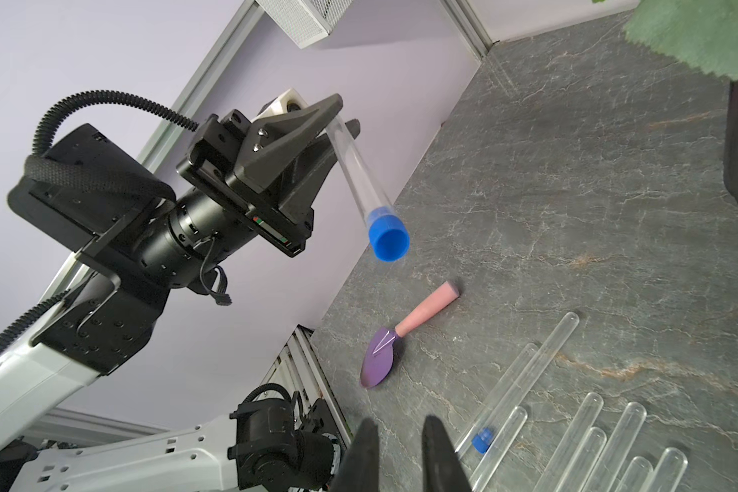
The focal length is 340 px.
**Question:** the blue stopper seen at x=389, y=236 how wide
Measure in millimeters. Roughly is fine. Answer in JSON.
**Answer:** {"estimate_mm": 15}

